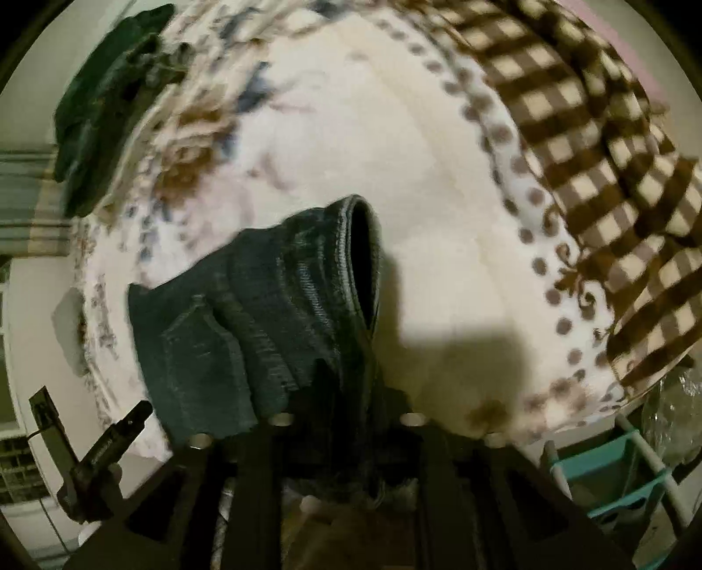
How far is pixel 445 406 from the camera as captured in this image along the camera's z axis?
6.11 inches

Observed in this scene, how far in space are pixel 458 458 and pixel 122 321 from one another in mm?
480

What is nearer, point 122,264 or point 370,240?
point 370,240

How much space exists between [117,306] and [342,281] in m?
0.449

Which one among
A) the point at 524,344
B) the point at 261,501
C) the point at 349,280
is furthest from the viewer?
the point at 524,344

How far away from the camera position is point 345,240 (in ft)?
0.338

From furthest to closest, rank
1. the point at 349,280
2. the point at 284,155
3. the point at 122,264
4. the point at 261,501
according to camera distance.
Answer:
the point at 122,264 → the point at 284,155 → the point at 349,280 → the point at 261,501

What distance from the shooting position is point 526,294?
0.132 m

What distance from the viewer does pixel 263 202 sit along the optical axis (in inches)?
7.89

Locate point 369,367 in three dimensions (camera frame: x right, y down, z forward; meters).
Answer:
(0.008, 0.026, 0.101)

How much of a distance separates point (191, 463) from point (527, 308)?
16.9 cm

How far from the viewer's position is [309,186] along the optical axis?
0.604 feet

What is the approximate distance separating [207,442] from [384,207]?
15.5cm

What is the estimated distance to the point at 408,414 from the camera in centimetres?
7.9

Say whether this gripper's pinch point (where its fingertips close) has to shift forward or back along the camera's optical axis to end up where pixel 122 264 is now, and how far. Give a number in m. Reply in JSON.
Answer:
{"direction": "forward", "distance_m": 0.190}

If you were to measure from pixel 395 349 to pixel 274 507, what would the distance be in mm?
133

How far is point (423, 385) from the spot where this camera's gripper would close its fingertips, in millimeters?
59

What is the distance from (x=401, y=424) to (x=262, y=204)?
19.0cm

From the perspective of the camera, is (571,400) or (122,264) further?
(122,264)

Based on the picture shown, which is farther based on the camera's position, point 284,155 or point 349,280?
point 284,155

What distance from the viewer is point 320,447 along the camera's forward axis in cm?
7.0

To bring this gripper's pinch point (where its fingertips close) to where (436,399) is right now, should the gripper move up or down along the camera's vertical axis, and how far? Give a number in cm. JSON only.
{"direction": "down", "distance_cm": 2.8}

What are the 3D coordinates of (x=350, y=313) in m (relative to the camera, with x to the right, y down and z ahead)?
(0.001, 0.006, 0.102)

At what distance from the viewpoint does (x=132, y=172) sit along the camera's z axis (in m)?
0.312

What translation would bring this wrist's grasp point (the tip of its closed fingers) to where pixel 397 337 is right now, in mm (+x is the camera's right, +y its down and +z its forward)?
(29, -12, 38)

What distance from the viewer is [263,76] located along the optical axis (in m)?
0.198

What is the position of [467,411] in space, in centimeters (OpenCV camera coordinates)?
(7.4, 7.2, 14.9)
